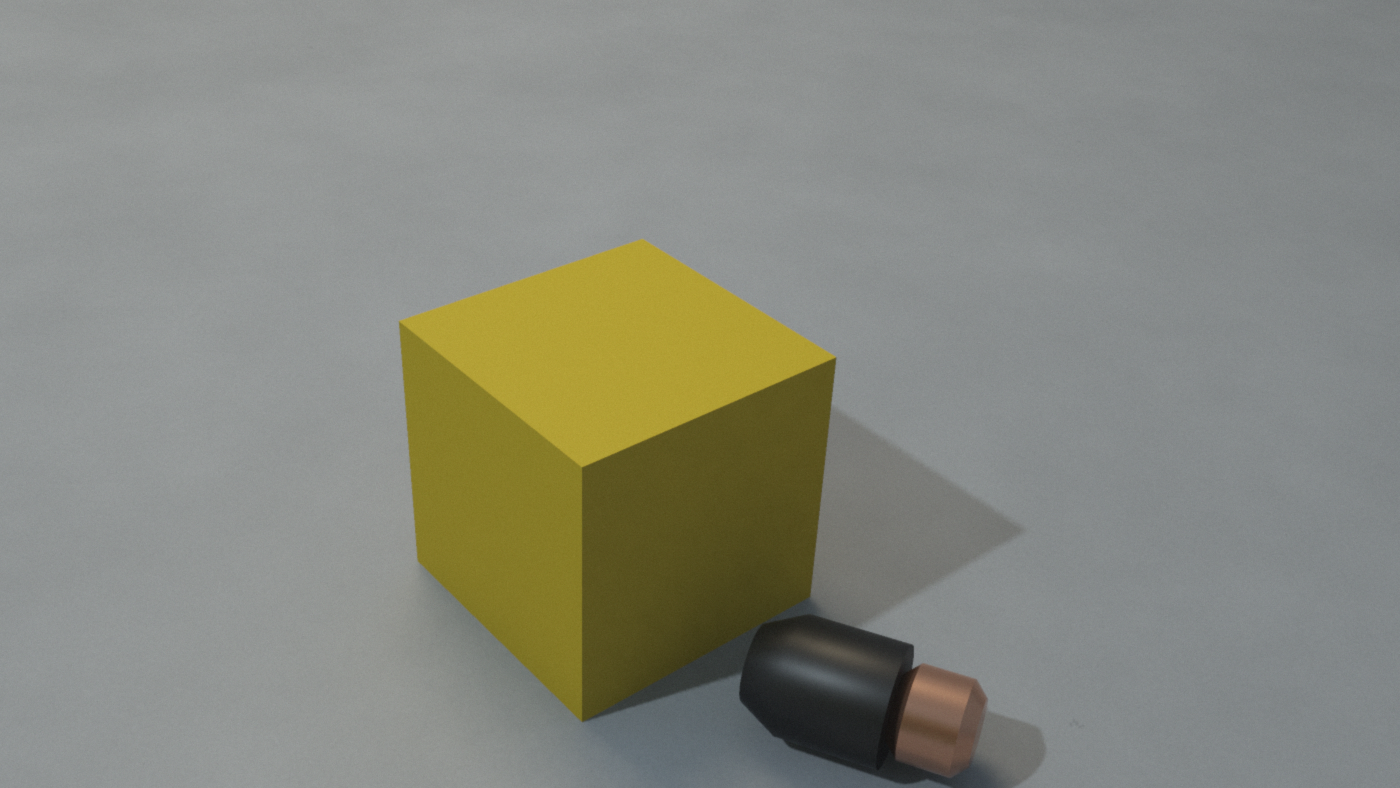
Prompt: Measure how much further back the spot at <265, 291> is relative to the cube near <615, 466>. I need it in centimeters. Return JSON.
Response: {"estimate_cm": 14.3}

Prompt: For this image, determine the depth of the spot at <666, 738>. I need it in centimeters. Return JSON.
Response: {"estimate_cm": 25.3}

Prompt: What distance separates the plug near <860, 696> from the camera (centimeters)? Return JSON.
Response: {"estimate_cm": 23.8}

